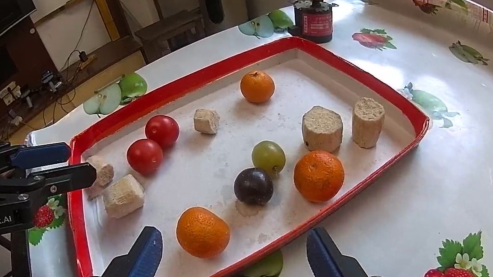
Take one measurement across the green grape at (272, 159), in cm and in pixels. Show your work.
True span ≈ 2.7 cm
Endpoints: (253, 147), (284, 167)
Span in pixels = √((284 - 253)² + (167 - 147)²) = 37 px
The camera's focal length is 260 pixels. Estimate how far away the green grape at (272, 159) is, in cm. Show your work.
Distance from the camera = focal length × true span / span in pixels = 260 × 2.7 / 37 = 19.0 cm
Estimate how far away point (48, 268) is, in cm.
16.9
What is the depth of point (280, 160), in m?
0.194
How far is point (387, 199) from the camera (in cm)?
17.6
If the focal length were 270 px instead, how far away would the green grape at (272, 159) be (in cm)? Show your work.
Distance from the camera = focal length × true span / span in pixels = 270 × 2.7 / 37 = 19.7 cm
